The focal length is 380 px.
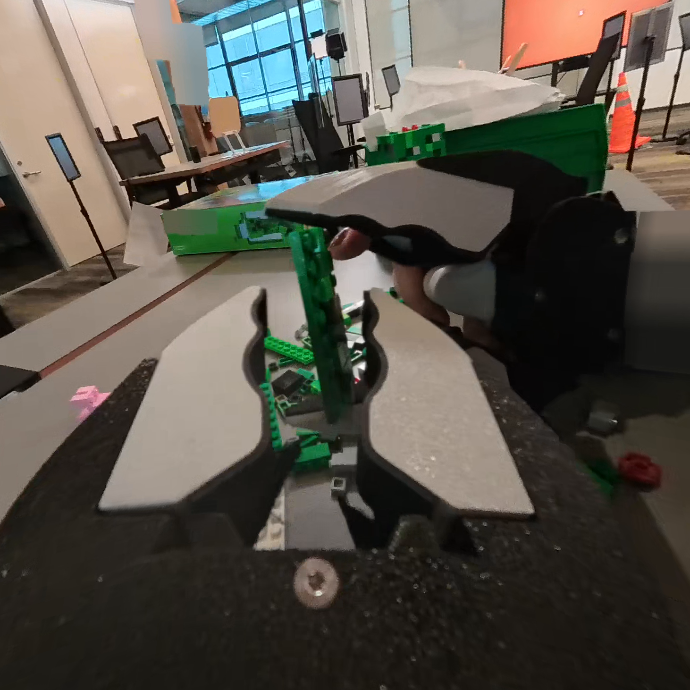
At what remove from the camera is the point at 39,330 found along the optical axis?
0.456 m

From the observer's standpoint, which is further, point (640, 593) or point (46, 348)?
point (46, 348)

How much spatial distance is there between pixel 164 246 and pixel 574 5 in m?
5.157

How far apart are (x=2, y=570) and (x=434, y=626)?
5.9cm

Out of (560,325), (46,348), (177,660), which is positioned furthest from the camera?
(46,348)

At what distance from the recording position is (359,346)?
312 millimetres

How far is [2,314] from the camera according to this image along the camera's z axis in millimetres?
1547

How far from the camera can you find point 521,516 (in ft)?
0.219

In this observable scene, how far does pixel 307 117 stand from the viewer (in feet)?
6.361

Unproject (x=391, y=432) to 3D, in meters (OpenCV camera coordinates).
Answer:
(0.008, 0.017, 0.078)

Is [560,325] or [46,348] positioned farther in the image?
[46,348]

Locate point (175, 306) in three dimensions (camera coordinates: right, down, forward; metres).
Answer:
(-0.219, -0.052, 0.460)

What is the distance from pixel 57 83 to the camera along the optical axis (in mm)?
3230

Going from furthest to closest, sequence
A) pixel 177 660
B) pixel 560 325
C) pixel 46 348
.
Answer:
pixel 46 348
pixel 560 325
pixel 177 660

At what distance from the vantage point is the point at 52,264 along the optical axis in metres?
3.424

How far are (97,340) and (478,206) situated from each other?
0.428 meters

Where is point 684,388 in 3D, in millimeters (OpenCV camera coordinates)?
(193, 23, 242)

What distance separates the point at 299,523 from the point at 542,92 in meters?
0.508

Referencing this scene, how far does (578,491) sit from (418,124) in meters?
0.500

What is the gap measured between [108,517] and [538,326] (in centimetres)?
15.4

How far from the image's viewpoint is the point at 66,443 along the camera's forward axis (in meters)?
0.069

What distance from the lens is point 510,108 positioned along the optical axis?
0.442 m
